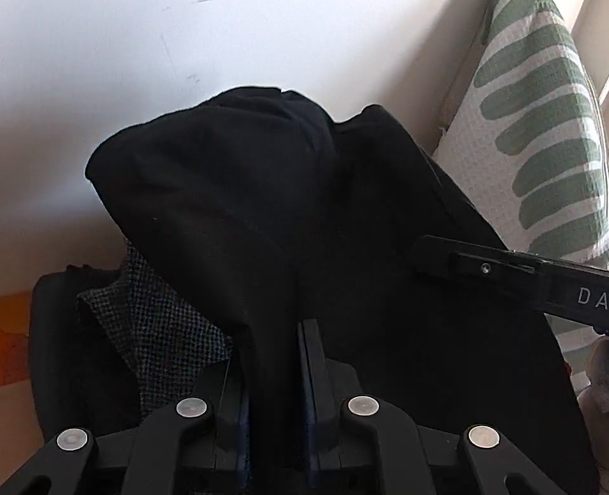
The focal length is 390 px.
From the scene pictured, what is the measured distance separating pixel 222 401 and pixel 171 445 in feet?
0.064

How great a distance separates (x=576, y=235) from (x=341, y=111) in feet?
0.932

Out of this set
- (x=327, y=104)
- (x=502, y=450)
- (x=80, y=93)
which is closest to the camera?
(x=502, y=450)

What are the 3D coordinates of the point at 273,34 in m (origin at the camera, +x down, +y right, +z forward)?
(-0.158, -0.021, 0.264)

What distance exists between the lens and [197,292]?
10.7 centimetres

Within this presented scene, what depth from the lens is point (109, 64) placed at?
203 millimetres

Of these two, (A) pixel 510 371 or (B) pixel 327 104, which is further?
(B) pixel 327 104

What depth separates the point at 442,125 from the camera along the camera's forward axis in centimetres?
47.5

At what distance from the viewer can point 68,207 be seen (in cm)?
24.6

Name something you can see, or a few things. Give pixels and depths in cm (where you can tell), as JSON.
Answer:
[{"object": "black pants", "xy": [284, 214]}, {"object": "green-and-white patterned cloth", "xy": [531, 125], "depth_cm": 36.6}]

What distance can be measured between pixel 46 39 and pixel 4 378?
0.698 feet

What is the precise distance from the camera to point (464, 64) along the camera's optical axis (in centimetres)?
43.5

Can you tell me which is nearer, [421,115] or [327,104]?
[327,104]

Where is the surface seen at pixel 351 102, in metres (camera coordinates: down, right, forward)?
(-0.141, 0.047, 0.368)

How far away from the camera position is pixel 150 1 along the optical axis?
0.630 feet

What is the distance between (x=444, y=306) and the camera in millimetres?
175

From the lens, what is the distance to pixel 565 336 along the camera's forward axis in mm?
373

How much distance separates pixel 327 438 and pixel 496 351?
0.373 feet
